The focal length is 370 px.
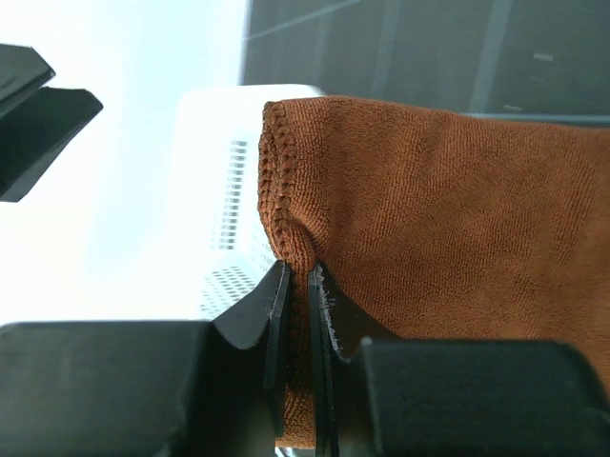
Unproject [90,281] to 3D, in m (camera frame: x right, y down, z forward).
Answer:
(-0.363, 0.090, 0.621)

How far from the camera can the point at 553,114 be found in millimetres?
215

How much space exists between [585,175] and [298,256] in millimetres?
118

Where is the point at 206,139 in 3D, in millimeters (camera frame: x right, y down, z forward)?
(-151, -134, 564)

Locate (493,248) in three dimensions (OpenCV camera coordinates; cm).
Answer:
(7.3, 0.8, 14.4)

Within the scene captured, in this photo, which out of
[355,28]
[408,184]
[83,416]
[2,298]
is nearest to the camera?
[83,416]

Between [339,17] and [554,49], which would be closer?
[554,49]

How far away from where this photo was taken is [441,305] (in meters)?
0.144

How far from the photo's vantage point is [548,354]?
33 millimetres

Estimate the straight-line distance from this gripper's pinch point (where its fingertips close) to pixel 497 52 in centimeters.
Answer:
20.7

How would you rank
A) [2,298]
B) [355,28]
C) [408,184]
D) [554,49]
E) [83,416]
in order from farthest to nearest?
[2,298]
[355,28]
[554,49]
[408,184]
[83,416]

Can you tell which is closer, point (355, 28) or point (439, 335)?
point (439, 335)

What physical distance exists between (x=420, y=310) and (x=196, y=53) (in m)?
0.600

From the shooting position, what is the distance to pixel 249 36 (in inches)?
22.68

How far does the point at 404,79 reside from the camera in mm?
310

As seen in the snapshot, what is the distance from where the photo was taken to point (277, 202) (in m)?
0.125

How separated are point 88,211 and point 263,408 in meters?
0.629

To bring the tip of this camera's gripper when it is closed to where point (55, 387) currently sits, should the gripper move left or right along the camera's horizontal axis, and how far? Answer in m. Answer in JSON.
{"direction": "left", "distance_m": 0.018}

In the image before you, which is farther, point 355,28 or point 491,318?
point 355,28

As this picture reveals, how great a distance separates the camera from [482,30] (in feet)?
0.825

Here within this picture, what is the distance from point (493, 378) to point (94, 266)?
695 mm

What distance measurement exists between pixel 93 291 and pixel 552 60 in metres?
0.685

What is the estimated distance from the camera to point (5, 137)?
0.194m

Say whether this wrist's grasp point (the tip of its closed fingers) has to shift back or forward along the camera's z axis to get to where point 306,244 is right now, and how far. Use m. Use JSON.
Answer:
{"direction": "back", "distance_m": 0.023}

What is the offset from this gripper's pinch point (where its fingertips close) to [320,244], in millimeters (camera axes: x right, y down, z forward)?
(8, -12, -21)

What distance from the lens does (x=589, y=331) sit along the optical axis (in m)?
0.148

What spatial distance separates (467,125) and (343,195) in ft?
0.179
